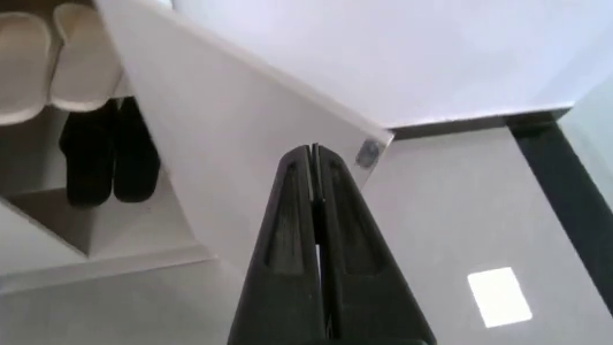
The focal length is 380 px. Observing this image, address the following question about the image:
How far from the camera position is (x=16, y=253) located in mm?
676

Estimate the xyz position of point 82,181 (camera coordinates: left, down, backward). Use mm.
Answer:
(359, 14, -579)

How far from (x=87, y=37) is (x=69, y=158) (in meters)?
0.224

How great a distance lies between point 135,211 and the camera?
0.792 meters

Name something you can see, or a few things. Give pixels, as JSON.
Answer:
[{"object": "door", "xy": [229, 122]}]

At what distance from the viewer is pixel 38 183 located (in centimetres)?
58.5

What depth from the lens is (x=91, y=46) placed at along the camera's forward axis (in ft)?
1.495

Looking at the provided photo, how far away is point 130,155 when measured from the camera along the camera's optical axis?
23.91 inches

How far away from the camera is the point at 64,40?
0.456 meters

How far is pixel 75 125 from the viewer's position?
609 millimetres

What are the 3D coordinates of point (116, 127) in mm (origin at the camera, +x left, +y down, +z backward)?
(324, -78, -624)

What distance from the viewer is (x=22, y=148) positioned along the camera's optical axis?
606 mm
